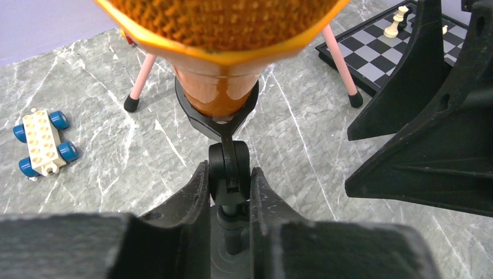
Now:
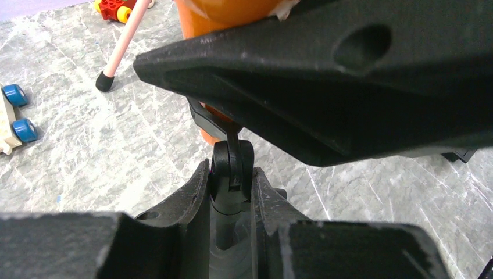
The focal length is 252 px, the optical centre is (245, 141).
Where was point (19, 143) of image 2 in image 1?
[64, 163]
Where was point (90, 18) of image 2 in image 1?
[117, 43]
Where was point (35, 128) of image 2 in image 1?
[75, 149]
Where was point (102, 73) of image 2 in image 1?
[128, 96]
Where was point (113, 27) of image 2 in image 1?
[137, 50]
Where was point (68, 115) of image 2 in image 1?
[102, 136]
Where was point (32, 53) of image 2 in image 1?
[71, 80]
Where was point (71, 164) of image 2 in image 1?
[106, 180]
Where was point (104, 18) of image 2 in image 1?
[129, 43]
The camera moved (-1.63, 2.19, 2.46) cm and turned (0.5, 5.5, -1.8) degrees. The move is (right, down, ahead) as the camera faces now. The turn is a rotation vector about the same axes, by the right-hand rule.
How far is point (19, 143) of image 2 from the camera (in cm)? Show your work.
Match in image 1: (64, 163)
Lens distortion: small
With the camera's turn undone = (64, 163) rotated by (-0.5, -5.5, 1.8) degrees = (24, 160)
Parallax in y = 160 − 143 = 17 px
Pixels from centre = 160 − 141 = 19 px
Depth = (focal length × move down − pixels from centre × move ahead) / parallax = (252 × 2.19 − 19 × 2.46) / 17 = (551.88 − 46.74) / 17 = 505.14 / 17 = 29.7 cm
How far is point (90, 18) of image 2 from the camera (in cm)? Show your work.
Match in image 1: (117, 43)
Lens distortion: small
With the camera's turn undone = (117, 43) rotated by (-0.5, -5.5, 1.8) degrees = (89, 36)
Parallax in y = 36 − 18 = 18 px
Pixels from centre = 36 − 141 = -105 px
Depth = (focal length × move down − pixels from centre × move ahead) / parallax = (252 × 2.19 − (-105) × 2.46) / 18 = (551.88 − (-258.3)) / 18 = 810.18 / 18 = 45.0 cm
